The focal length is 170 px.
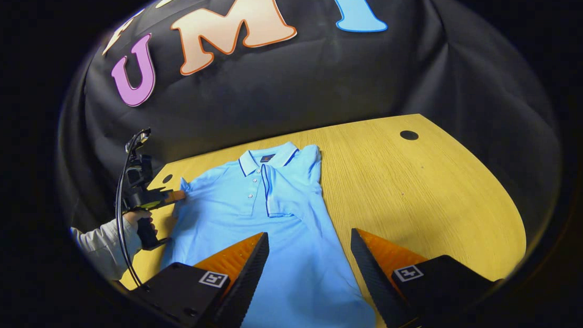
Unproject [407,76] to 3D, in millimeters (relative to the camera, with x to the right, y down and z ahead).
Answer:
(384, -341, 395)

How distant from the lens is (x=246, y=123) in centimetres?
51.7

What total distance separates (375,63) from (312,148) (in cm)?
36.5

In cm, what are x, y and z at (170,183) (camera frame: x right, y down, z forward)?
(-45.2, 8.1, 50.1)

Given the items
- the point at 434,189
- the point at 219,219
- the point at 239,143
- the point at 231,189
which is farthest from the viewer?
the point at 239,143

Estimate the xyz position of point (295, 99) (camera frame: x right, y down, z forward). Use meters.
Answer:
(0.008, -0.216, 0.463)

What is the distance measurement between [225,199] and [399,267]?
0.37 m

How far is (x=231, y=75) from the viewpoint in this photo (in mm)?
392

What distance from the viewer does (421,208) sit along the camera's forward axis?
219 mm

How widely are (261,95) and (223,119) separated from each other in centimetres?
15.5

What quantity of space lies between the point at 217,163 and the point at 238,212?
0.866ft

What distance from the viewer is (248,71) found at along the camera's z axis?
1.281 ft

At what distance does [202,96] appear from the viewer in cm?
42.8

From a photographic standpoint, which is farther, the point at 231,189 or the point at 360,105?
the point at 360,105

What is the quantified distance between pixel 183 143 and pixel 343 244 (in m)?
0.64

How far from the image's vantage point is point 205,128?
1.712 feet

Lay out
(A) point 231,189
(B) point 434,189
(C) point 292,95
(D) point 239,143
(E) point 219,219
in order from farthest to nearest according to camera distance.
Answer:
(D) point 239,143 → (C) point 292,95 → (A) point 231,189 → (E) point 219,219 → (B) point 434,189

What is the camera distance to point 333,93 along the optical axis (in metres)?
0.45

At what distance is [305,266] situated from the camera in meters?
0.21

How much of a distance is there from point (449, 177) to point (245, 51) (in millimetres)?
611

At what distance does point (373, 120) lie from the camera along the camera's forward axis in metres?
0.51

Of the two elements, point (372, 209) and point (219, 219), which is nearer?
point (372, 209)

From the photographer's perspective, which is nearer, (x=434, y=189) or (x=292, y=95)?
(x=434, y=189)
